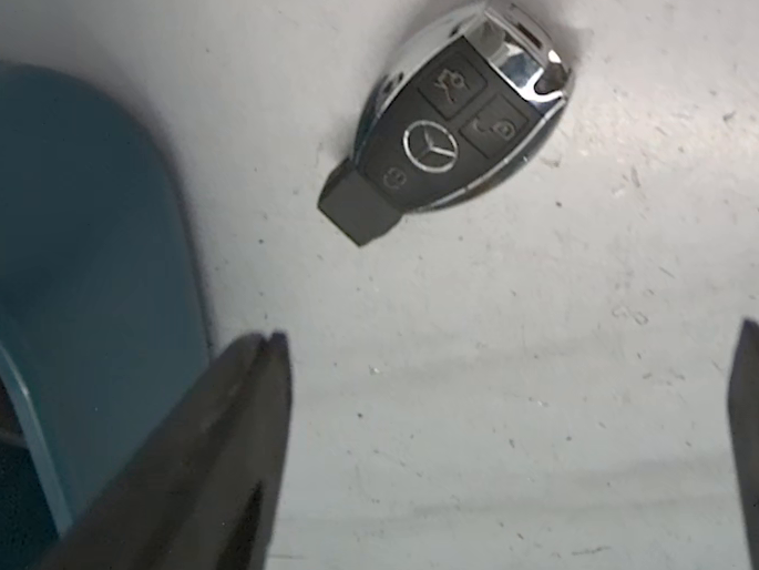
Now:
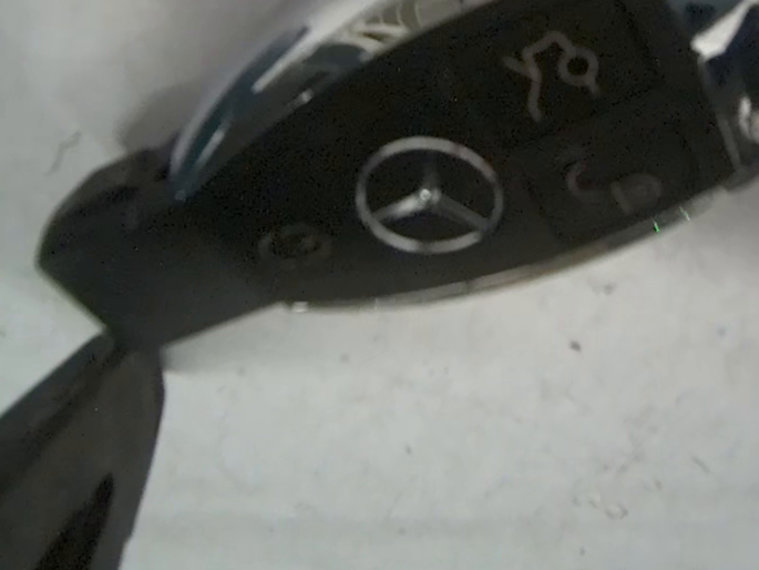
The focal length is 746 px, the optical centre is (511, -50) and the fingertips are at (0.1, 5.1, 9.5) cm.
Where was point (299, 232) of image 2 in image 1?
[393, 171]
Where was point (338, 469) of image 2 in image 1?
[486, 314]
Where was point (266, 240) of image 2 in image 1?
[384, 178]
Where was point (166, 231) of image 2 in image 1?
[350, 181]
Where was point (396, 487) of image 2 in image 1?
[519, 321]
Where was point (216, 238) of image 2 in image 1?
[367, 181]
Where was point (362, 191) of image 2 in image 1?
[407, 148]
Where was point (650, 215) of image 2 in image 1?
[523, 137]
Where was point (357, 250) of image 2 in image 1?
[415, 176]
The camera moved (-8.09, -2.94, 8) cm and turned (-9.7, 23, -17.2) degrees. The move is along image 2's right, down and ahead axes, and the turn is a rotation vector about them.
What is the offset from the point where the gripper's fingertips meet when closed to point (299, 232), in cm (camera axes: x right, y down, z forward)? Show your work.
Match in image 1: (393, 171)
Lens distortion: small
Without the rotation = (393, 171) rotated by (9.7, -23, 17.2) degrees = (6, -34)
Parallax in x = 6 - 299 = -293 px
Pixels from centre = 6 - 511 = -505 px
Depth = (focal length · move right - pixels from centre · move ahead) / parallax = (746 · (-8.09) - (-505) · 8) / (-293) = (-6035.14 - (-4040)) / (-293) = -1995.14 / (-293) = 6.8 cm
Right of the camera ≈ -1.9 cm
Down from the camera ≈ 2.4 cm
From the fingertips = (right, down, depth) - fingertips = (-1.9, 2.4, 6.8) - (0.1, 5.1, 9.5) = (-2.0, -2.7, -2.7) cm
Between the fingers? no
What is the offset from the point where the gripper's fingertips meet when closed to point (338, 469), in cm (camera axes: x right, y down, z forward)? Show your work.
Match in image 1: (486, 314)
Lens distortion: small
Without the rotation = (486, 314) rotated by (9.7, -23, 17.2) degrees = (81, 132)
Parallax in y = 132 - 469 = -337 px
Pixels from centre = 132 - (-50) = 182 px
Depth = (focal length · move down - pixels from centre · move ahead) / parallax = (746 · (-2.94) - 182 · 8) / (-337) = (-2193.24 - 1456) / (-337) = -3649.24 / (-337) = 10.8 cm
Right of the camera ≈ -2.5 cm
Down from the camera ≈ 7.0 cm
From the fingertips = (right, down, depth) - fingertips = (-2.5, 7.0, 10.8) - (0.1, 5.1, 9.5) = (-2.6, 1.9, 1.3) cm
Between the fingers? no
